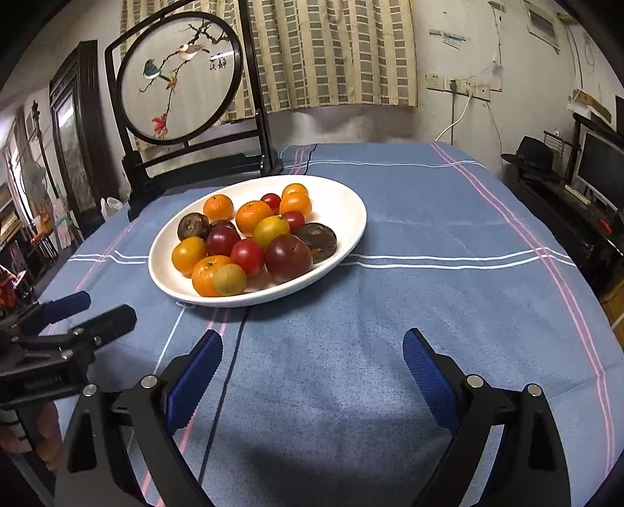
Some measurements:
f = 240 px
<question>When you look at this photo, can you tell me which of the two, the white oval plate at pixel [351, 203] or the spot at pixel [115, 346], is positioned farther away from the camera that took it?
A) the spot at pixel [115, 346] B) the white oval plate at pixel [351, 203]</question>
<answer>B</answer>
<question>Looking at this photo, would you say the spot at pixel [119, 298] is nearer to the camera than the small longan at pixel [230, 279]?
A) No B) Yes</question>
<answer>A</answer>
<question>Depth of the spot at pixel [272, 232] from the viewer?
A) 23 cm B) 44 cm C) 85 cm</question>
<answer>A</answer>
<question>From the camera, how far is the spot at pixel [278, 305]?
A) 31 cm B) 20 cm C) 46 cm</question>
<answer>B</answer>
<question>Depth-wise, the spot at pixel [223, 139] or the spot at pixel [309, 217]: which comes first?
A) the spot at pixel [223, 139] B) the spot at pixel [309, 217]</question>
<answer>B</answer>
